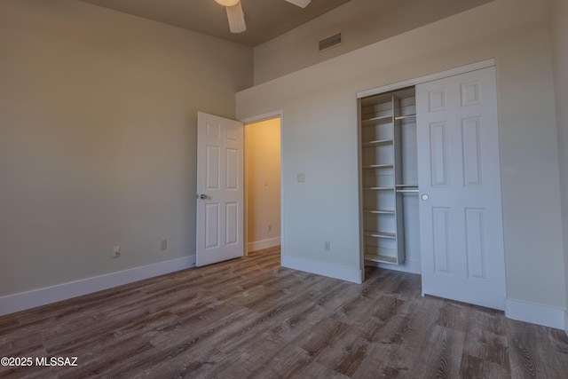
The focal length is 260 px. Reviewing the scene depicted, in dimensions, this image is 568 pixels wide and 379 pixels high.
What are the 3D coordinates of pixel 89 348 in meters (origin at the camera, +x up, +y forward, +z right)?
(-1.08, 1.76, -1.33)

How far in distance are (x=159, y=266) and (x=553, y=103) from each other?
4.15m

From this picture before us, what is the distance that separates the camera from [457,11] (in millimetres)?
2746

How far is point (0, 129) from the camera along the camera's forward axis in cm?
230

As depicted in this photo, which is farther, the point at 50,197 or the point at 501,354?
the point at 50,197

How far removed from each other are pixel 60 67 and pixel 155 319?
8.66ft

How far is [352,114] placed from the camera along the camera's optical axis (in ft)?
9.66

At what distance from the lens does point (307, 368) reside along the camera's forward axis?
1.53 m

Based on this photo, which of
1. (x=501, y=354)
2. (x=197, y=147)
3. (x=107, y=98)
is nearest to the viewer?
(x=501, y=354)

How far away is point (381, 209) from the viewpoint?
11.5ft

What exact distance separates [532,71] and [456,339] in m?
2.09

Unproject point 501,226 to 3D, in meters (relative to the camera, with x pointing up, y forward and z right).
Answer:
(-0.30, 2.11, 1.78)

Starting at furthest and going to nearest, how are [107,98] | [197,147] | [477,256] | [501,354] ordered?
[197,147] > [107,98] > [477,256] > [501,354]

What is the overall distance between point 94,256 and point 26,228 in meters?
0.63

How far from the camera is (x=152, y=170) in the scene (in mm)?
3250

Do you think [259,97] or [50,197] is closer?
[50,197]

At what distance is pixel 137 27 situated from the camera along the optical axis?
3.17 m

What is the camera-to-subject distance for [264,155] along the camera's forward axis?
4730 millimetres

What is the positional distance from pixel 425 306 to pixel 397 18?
3204mm

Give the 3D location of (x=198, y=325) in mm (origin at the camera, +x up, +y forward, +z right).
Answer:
(-1068, 2035, -673)

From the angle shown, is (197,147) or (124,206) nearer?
(124,206)

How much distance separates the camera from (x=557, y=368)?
58.4 inches

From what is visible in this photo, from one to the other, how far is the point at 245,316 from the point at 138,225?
1.84 meters
